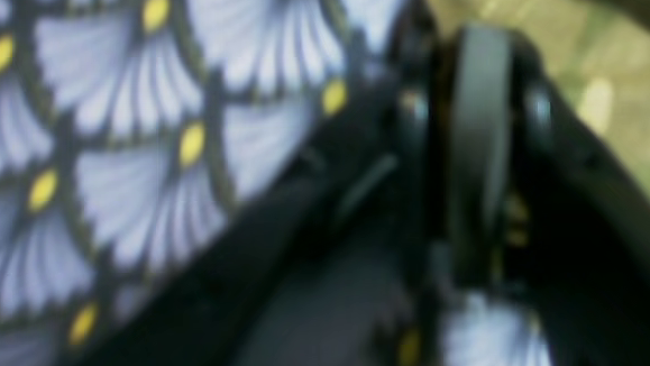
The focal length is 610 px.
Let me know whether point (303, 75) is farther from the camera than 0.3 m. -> No
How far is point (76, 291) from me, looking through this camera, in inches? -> 4.8 in
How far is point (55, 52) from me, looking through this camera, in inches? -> 4.7 in
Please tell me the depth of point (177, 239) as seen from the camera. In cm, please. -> 12.0 cm
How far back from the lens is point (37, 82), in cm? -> 12.0 cm
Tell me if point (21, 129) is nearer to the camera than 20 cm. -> Yes
